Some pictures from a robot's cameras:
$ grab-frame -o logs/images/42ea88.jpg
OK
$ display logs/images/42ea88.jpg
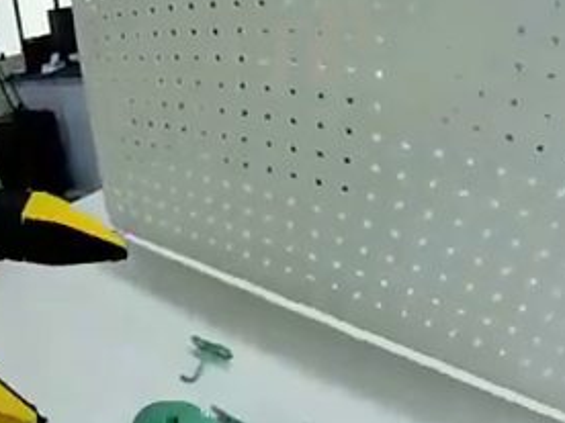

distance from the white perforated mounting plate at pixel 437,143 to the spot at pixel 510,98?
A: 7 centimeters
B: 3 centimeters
A
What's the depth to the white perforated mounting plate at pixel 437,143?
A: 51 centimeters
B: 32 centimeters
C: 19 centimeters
B
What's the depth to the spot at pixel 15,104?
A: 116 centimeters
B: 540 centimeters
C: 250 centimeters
C
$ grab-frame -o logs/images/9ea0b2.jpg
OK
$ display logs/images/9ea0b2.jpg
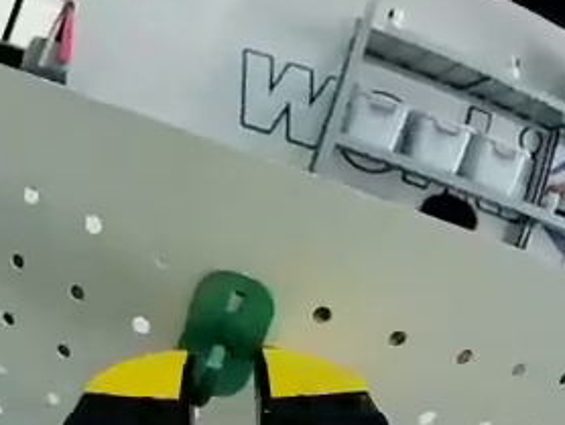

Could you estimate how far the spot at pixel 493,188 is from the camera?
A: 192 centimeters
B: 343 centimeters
A
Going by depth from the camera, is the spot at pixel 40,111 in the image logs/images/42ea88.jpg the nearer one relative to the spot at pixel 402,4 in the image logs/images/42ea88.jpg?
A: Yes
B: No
B
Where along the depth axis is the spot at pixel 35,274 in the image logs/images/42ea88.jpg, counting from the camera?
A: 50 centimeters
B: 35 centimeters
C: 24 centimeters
A
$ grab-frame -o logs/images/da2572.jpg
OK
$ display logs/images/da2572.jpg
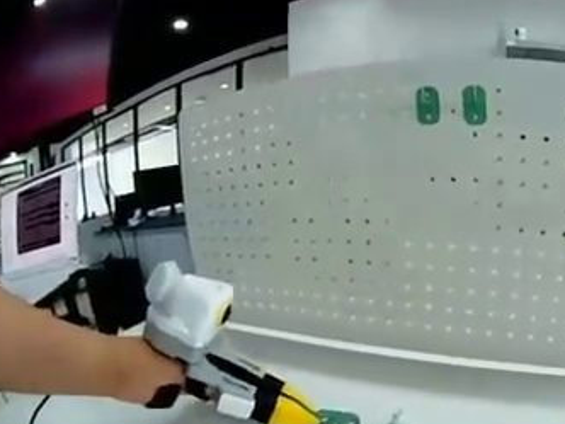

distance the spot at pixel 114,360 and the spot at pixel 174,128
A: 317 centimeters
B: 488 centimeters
B
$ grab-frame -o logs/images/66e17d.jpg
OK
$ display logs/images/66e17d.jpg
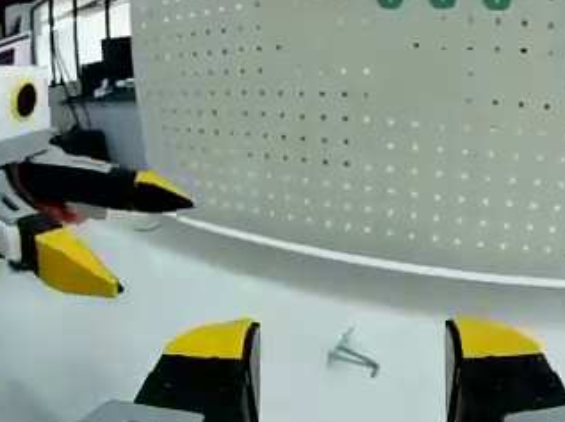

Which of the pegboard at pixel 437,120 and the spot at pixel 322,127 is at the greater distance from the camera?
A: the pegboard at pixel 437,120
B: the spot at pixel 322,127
B
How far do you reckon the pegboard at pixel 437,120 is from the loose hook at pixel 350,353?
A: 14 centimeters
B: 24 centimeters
B
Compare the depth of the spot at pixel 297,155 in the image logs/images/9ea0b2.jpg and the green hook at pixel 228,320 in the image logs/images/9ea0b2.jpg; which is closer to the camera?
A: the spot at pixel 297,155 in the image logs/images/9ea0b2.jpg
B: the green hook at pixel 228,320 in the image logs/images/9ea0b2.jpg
B
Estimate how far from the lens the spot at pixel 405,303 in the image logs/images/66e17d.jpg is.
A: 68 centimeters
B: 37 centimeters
B
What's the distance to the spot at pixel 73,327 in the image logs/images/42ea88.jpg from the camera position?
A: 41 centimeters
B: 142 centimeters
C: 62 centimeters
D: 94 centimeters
A
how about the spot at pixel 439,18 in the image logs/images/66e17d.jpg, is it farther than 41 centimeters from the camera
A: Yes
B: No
B
